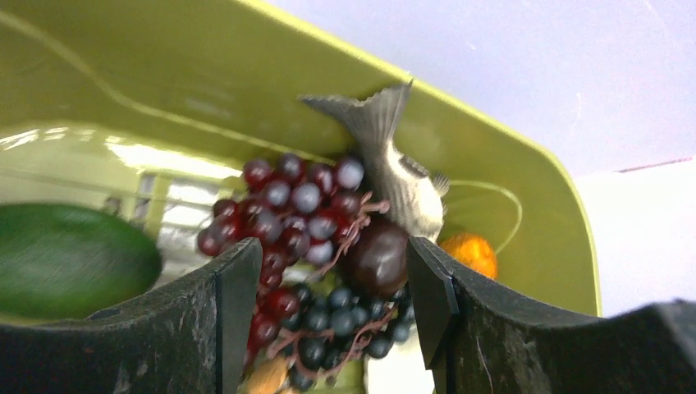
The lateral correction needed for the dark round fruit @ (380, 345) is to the right.
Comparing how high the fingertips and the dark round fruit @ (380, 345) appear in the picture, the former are higher.
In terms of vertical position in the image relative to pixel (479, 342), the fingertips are further up.
